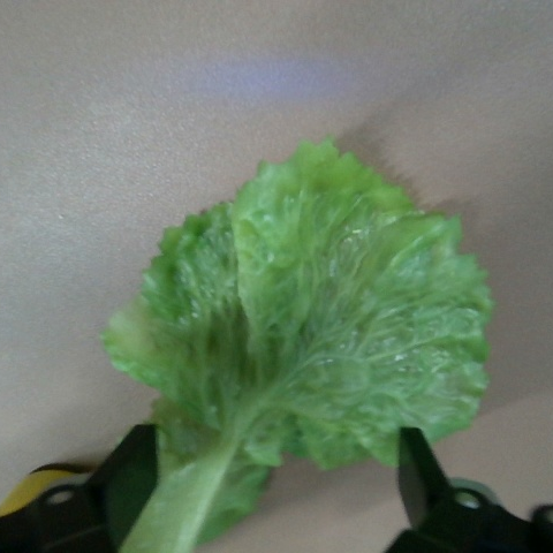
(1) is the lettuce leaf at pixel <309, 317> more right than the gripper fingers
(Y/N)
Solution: Y
